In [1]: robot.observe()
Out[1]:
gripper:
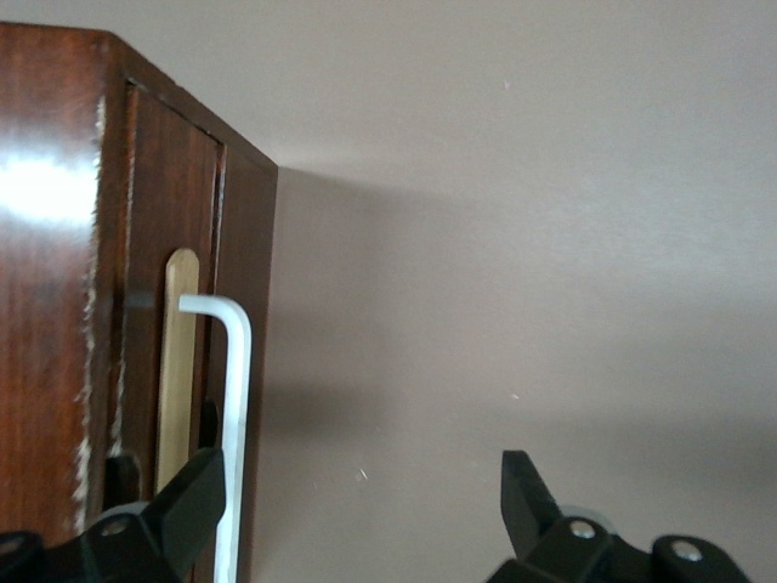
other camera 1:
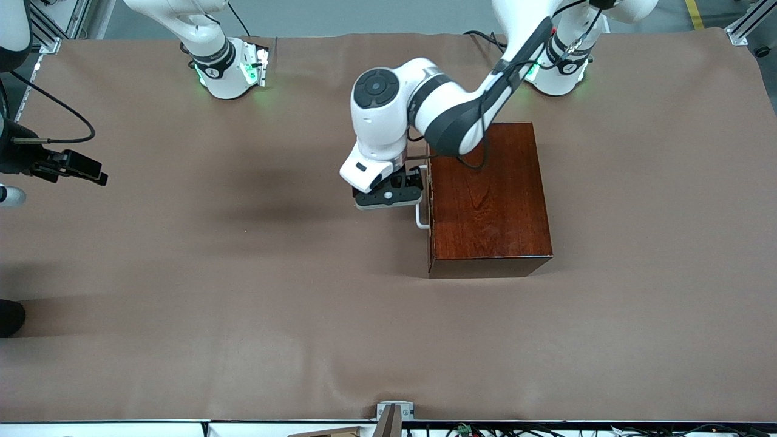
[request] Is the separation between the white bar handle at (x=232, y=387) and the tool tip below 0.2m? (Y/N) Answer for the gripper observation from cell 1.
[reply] Y
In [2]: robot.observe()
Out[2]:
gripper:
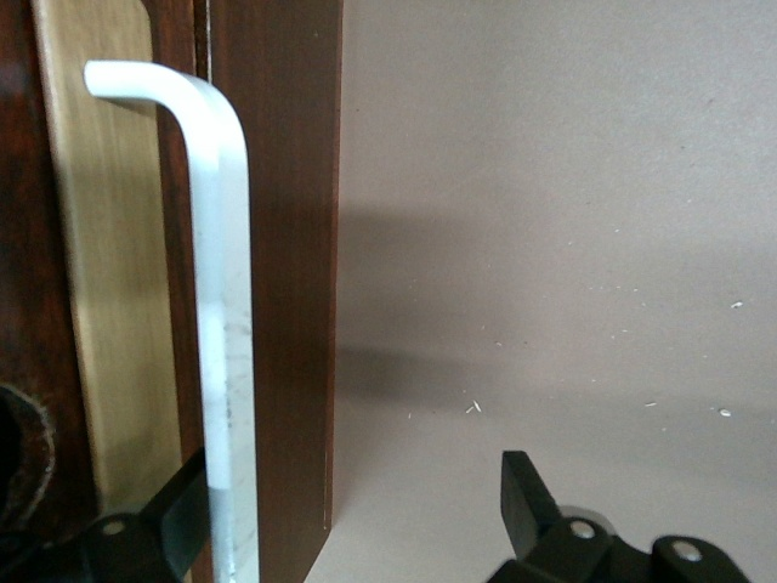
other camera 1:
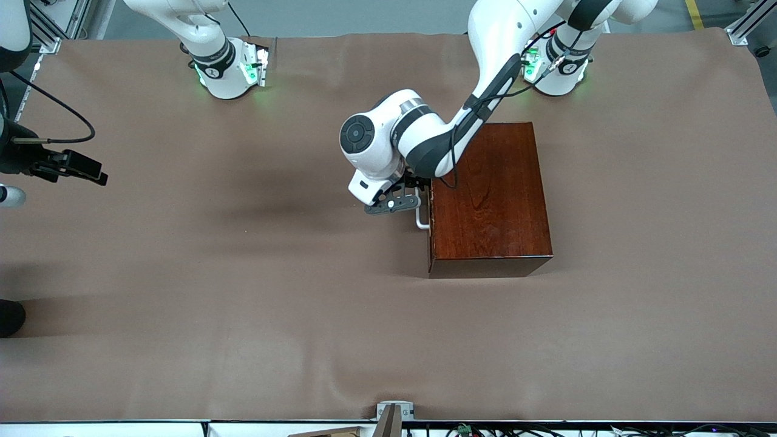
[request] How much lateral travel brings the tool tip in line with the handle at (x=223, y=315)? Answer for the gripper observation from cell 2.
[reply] 0.028m left
